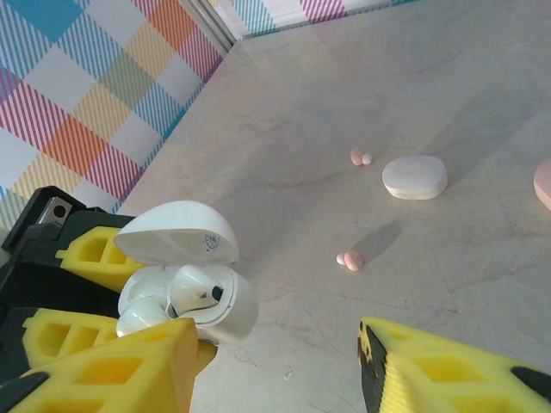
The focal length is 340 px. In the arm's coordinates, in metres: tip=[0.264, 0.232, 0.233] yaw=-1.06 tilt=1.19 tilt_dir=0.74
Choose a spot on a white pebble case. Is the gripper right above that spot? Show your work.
White pebble case: at (413, 175)
Spot straight below the gripper: below the image
Gap right in the image ≈ 0.043 m
Gap up in the image ≈ 0.196 m
Image right, in the arm's axes = (cos(yaw), sin(yaw)) = (cos(-1.06), sin(-1.06)) = (0.489, -0.872)
Image up, in the arm's axes = (-sin(yaw), cos(yaw)) = (0.872, 0.489)
Move = gap right × image right + gap up × image up = 0.043 × (0.489, -0.872) + 0.196 × (0.872, 0.489) = (0.192, 0.058) m
Target = tip + move = (0.264, 0.232) + (0.192, 0.058) = (0.456, 0.290) m
Distance to move = √(0.192² + 0.058²) = 0.201 m
Lined up (within 0.02 m)? 0.201 ≥ 0.02, so no
